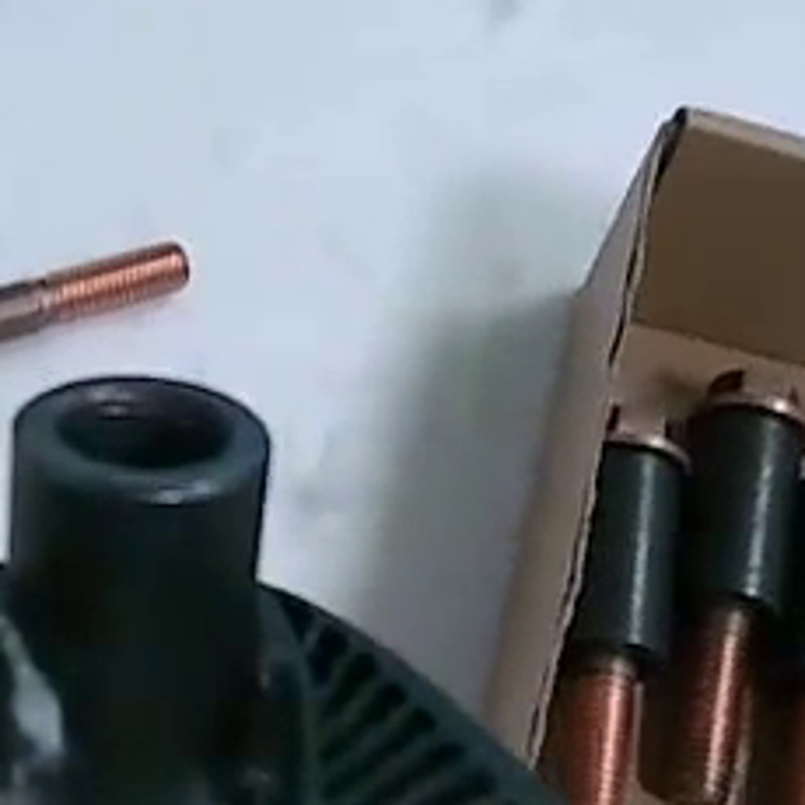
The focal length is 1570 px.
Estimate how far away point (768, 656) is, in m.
0.252
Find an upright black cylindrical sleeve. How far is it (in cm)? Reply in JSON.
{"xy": [141, 488], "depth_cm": 11.6}
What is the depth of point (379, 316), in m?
0.290
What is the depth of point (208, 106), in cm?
31.4
